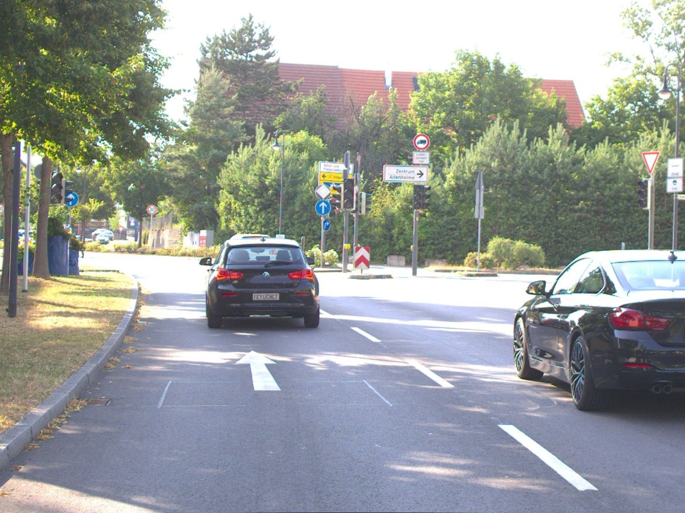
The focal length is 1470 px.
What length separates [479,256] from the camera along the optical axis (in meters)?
61.4

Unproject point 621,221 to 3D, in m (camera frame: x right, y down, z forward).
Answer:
(13.06, -1.64, 68.55)

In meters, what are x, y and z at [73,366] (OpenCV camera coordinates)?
(-2.76, 1.13, 15.09)

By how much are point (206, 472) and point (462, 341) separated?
1196 centimetres

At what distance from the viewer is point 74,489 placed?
8.84m

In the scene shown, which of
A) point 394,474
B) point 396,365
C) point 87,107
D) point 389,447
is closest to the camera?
point 394,474

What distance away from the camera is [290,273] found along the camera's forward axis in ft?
74.2

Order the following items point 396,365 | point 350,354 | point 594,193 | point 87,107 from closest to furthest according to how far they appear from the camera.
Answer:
point 396,365
point 350,354
point 87,107
point 594,193

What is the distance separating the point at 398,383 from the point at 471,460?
509 centimetres

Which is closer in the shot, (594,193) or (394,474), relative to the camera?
(394,474)

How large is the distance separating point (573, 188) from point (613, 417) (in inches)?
2292

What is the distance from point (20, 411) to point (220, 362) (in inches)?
235

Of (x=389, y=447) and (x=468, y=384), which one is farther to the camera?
(x=468, y=384)

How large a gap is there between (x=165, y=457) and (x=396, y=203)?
6735 cm

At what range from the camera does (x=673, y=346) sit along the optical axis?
11.3 m

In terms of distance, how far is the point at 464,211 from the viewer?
72.8m

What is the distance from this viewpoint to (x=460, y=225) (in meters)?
72.6

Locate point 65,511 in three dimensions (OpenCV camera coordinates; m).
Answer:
(-1.54, 1.40, 8.14)

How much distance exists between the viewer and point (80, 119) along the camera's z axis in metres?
20.1

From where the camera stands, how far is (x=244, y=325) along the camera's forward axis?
23861 mm

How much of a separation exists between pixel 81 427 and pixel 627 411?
14.5ft

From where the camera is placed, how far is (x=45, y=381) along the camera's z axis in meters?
13.7

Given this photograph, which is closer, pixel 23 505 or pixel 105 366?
pixel 23 505
